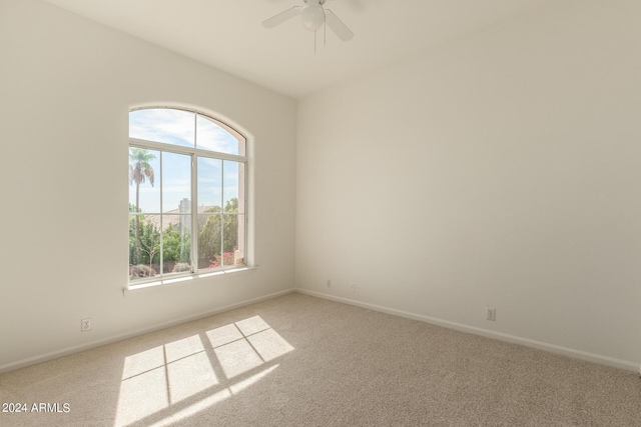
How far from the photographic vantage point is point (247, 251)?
4.25 metres

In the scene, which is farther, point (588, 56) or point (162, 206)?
point (162, 206)

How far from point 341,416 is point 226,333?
1.69 meters

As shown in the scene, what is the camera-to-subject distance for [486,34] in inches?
119

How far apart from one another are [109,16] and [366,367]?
12.4ft

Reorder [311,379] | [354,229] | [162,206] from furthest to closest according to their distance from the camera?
[354,229] → [162,206] → [311,379]

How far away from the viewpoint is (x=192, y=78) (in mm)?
3486

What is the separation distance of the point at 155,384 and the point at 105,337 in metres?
1.06

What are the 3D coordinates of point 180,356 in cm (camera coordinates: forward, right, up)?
(264, -121, -124)

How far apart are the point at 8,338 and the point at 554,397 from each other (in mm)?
4047

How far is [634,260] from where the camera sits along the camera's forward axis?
94.4 inches

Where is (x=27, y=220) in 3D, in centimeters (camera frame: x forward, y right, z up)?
(246, -237, -6)

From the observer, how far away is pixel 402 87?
3.63 metres

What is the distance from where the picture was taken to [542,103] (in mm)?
2754

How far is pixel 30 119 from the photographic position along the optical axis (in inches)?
97.4

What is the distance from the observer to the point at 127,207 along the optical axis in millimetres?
3018

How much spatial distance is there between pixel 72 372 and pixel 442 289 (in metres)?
3.43

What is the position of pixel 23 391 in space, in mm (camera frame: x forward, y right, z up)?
(2109, -2057, -1235)

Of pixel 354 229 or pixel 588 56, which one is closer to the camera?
pixel 588 56

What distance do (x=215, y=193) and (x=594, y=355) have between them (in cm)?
416

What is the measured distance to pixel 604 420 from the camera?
1848 mm

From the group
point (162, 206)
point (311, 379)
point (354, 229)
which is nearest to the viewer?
point (311, 379)

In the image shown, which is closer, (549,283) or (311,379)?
(311,379)
